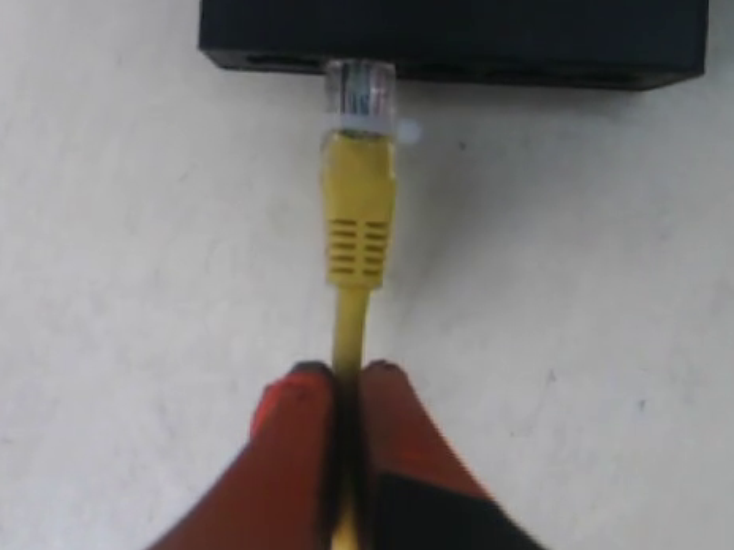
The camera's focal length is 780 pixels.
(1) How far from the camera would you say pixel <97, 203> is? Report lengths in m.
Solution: Around 0.146 m.
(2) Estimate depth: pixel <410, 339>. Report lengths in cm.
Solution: It's roughly 15.2 cm from the lens.
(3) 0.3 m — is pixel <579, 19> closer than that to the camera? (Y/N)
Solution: Y
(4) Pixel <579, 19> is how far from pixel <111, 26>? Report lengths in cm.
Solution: Just about 8.4 cm.
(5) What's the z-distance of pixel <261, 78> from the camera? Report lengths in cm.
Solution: About 14.5 cm from the camera.
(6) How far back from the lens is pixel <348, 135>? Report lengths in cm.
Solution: It's 11.7 cm away.
